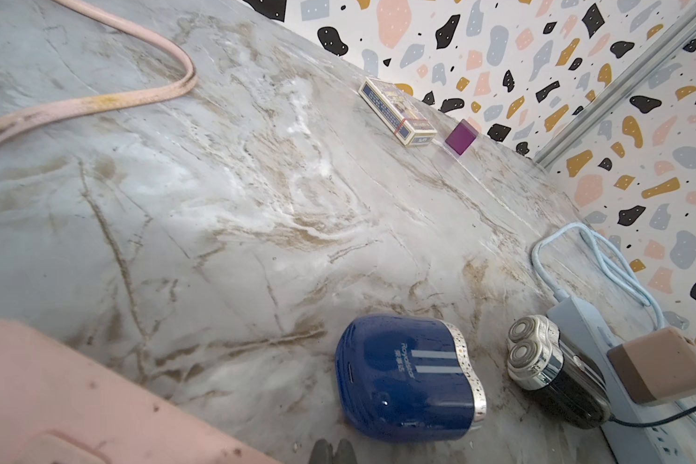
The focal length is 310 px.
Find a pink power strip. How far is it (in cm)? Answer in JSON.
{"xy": [35, 423], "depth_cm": 7.0}
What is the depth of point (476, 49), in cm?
50.1
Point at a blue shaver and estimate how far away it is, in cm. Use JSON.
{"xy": [404, 379], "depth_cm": 13.1}
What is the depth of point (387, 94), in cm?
36.1
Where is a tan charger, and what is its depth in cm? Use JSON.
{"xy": [658, 365], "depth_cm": 22.2}
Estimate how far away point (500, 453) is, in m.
0.177
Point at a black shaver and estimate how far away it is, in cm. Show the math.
Pixel: (556, 375)
Edge pixels: (533, 397), (578, 355)
Apparent span = sqrt((578 - 533)**2 + (397 - 355)**2) = 62 px
True span ~ 4.2 cm
Distance = focal length * true span / apparent span = 310 * 4.2 / 62 = 21.0 cm
